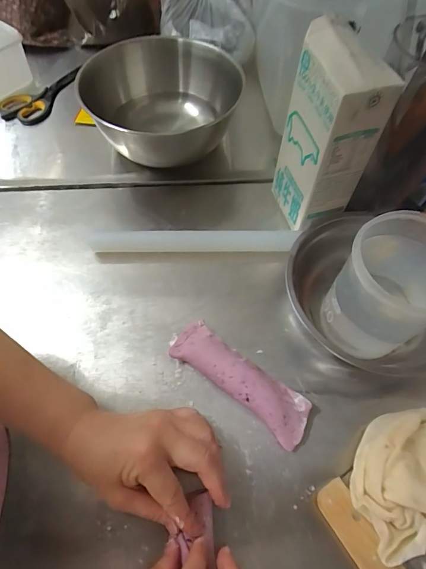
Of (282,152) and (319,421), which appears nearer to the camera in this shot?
(319,421)

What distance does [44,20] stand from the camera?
676 millimetres

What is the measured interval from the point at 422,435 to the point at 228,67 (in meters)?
0.488

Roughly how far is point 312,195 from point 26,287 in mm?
350

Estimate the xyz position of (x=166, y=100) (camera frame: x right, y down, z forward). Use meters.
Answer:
(-0.074, -0.291, 0.555)

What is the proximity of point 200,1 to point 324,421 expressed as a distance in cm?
63.8

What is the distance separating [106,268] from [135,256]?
0.038m

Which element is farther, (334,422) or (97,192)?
(97,192)

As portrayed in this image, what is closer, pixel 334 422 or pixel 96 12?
pixel 334 422

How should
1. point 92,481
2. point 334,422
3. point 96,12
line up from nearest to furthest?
point 92,481 → point 334,422 → point 96,12

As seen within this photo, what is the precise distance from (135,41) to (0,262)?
0.363 meters

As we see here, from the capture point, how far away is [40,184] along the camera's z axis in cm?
50.1

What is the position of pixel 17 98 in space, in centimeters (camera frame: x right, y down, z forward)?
(-32.7, -31.1, 58.7)

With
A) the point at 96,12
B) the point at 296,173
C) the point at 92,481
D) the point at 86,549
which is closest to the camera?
the point at 92,481

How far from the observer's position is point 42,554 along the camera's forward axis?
0.994ft

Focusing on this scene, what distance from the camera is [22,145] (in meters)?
0.549

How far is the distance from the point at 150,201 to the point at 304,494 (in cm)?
39.5

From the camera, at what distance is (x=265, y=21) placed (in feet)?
1.858

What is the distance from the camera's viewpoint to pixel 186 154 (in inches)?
18.64

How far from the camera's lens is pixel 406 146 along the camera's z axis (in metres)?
0.384

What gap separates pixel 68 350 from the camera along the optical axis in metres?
0.380

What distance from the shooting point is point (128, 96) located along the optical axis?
0.548 meters

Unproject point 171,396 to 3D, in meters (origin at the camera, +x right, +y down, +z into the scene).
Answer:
(-0.042, 0.115, 0.361)
